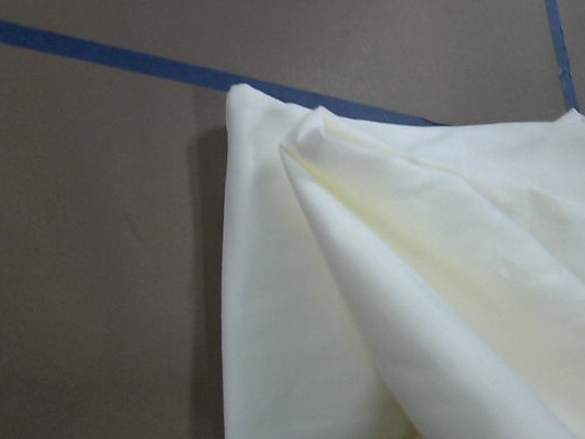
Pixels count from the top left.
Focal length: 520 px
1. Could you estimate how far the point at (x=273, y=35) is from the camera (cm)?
24.3
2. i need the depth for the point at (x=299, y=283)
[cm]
20.4
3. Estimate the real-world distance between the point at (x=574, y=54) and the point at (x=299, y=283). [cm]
24.2
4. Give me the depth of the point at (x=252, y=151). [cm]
21.1
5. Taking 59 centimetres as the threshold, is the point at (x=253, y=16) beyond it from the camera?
no
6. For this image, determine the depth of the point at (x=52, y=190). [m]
0.186
